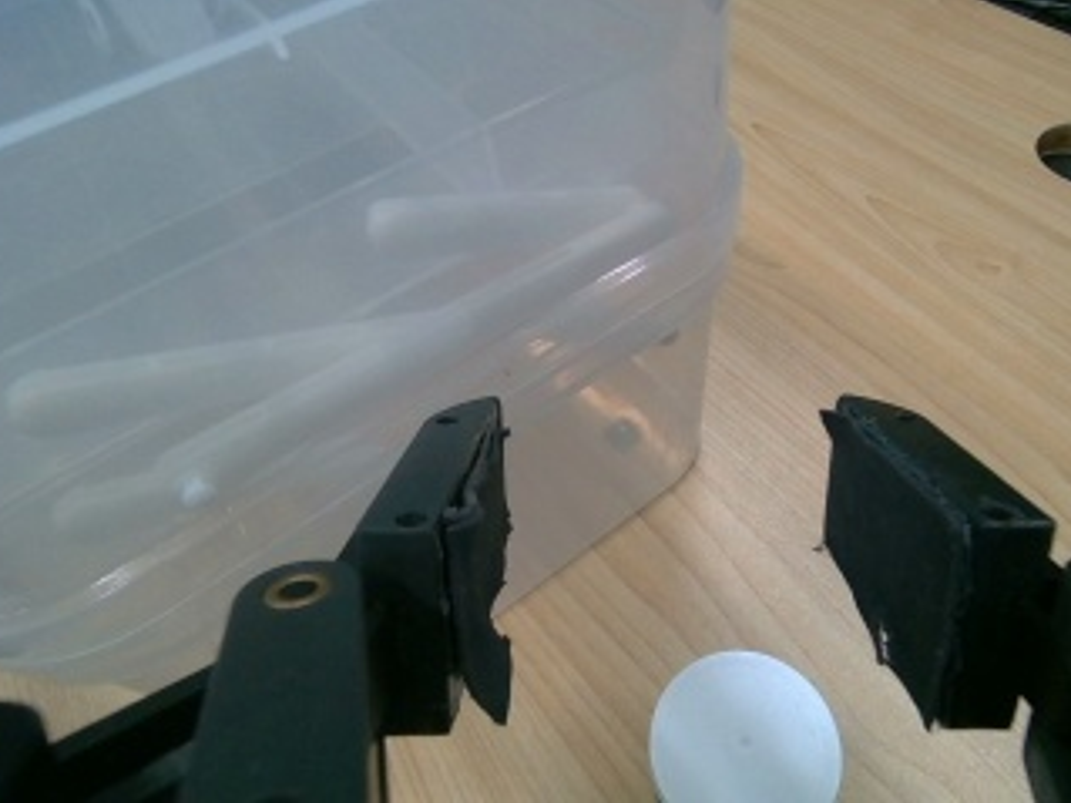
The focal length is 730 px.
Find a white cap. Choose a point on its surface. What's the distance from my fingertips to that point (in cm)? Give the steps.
Where the fingertips would meet: at (664, 442), depth: about 11.2 cm
White cap: at (747, 737), depth: about 15.2 cm
Forward = object depth - fingertip depth = 15.2 - 11.2 = 4.0 cm
Right of the fingertips: about 2.1 cm
Down from the fingertips: about 6.4 cm
Distance = sqrt(forward^2 + right^2 + down^2) = sqrt(4.0^2 + 2.1^2 + 6.4^2) = 7.8 cm
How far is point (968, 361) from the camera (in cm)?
27.2
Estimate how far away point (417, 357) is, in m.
0.138
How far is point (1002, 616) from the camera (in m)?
0.072
